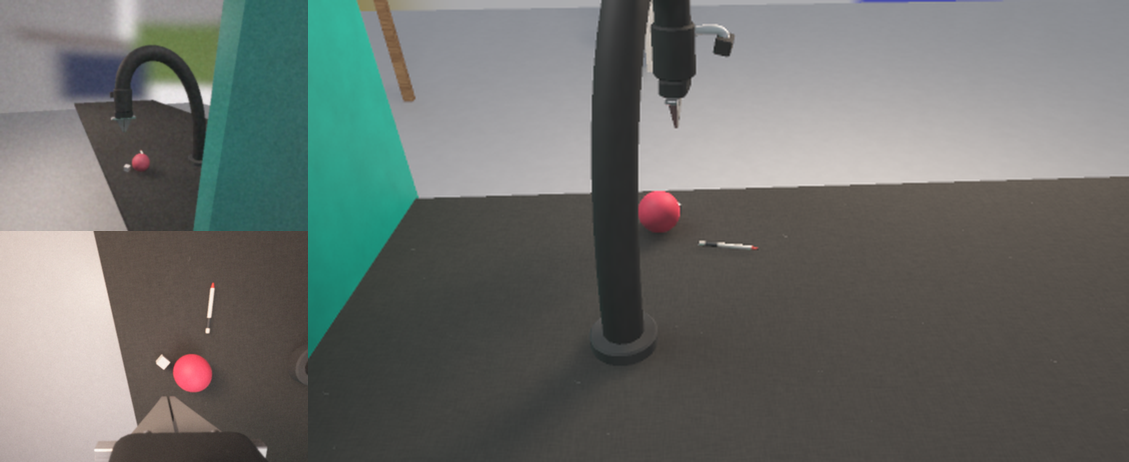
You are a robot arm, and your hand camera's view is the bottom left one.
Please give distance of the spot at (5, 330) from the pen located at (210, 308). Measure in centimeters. 137.0 centimeters
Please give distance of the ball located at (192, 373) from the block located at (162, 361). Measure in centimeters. 6.6 centimeters
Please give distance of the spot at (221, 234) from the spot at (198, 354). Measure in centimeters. 22.7 centimeters
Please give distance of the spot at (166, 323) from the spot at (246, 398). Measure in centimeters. 25.2 centimeters
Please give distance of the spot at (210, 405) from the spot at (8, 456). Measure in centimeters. 179.9 centimeters
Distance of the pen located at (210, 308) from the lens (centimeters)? 26.8 centimeters
